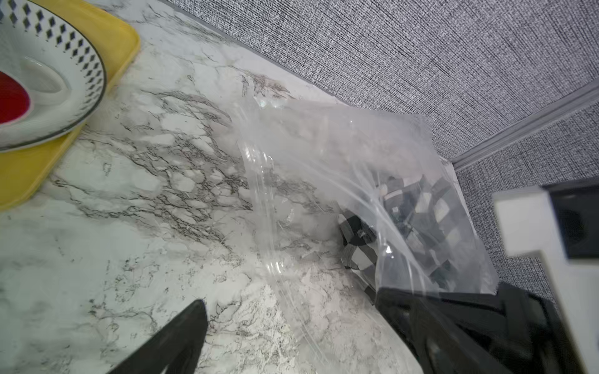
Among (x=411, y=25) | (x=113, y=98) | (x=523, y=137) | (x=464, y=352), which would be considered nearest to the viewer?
(x=464, y=352)

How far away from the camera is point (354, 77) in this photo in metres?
0.545

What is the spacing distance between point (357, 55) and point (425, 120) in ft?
1.033

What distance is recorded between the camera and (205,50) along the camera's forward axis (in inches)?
15.65

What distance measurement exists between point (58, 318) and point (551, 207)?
1.208 feet

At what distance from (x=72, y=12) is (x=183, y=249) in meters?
0.353

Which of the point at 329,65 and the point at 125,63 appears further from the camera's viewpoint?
the point at 329,65

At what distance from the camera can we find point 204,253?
0.268 m

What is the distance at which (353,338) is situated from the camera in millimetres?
323

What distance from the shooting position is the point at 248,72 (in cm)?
43.2

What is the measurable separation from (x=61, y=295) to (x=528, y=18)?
849 mm

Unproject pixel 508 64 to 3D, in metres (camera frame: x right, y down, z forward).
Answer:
(0.499, -0.292, 0.516)

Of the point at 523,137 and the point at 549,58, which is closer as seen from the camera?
the point at 549,58

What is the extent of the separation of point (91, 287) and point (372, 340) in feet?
1.222

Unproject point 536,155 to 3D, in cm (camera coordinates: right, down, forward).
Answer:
(68.0, -9.9, 61.5)

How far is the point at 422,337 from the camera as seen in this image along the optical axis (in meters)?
0.083

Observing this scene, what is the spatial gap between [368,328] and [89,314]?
1.170ft

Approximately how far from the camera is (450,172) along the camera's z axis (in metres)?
0.742

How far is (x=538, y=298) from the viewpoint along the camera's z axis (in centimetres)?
12.3

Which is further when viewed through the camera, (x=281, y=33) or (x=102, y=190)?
(x=281, y=33)

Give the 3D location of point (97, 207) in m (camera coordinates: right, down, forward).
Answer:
(-0.233, 0.017, 0.234)

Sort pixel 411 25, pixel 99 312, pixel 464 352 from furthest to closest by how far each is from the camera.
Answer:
pixel 411 25, pixel 99 312, pixel 464 352

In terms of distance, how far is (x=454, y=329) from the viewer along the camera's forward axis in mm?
71
